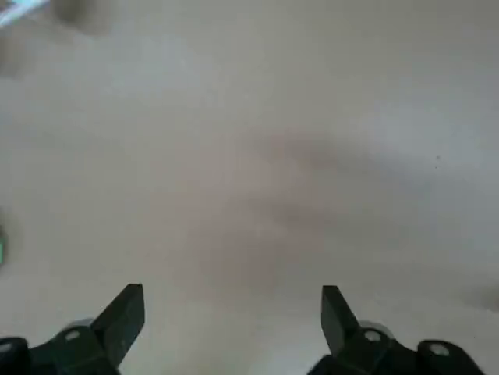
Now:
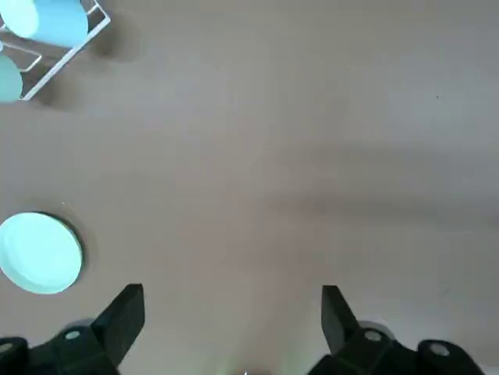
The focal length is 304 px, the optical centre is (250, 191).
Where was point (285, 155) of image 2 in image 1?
[263, 180]
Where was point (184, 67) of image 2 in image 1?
[163, 57]
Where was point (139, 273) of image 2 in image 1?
[76, 280]
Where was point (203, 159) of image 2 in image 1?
[169, 167]
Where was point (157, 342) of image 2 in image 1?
hidden
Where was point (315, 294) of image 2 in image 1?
[269, 330]
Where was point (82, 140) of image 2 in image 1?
[25, 118]
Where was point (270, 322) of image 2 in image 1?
[215, 352]
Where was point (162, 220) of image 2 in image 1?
[111, 227]
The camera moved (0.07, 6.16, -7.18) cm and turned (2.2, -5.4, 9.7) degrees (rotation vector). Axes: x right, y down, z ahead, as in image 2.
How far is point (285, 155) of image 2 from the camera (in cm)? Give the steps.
In image 1: (263, 180)
Lens distortion: small
Without the rotation = (263, 180) rotated by (-2.2, 5.4, -9.7) degrees = (291, 187)
Parallax in y = 187 − 155 = 32 px
Pixels from centre = 187 − 191 = -4 px
Depth = (focal length × move down − pixels from centre × move ahead) / parallax = (304 × 6.16 − (-4) × (-7.18)) / 32 = (1872.64 − 28.72) / 32 = 1843.92 / 32 = 57.6 cm
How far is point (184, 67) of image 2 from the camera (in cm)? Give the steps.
In image 1: (163, 57)
Lens distortion: small
Without the rotation = (163, 57) rotated by (-2.2, 5.4, -9.7) degrees = (175, 87)
Parallax in y = 87 − 67 = 20 px
Pixels from centre = 87 − 191 = -104 px
Depth = (focal length × move down − pixels from centre × move ahead) / parallax = (304 × 6.16 − (-104) × (-7.18)) / 20 = (1872.64 − 746.72) / 20 = 1125.92 / 20 = 56.3 cm
